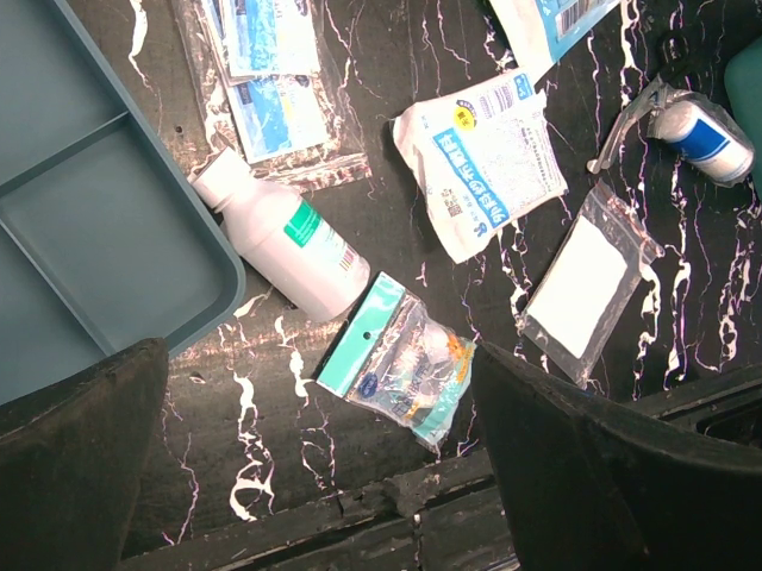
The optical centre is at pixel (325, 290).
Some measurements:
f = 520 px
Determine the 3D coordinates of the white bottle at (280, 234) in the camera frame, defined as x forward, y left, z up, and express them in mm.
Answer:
(252, 22, 27)
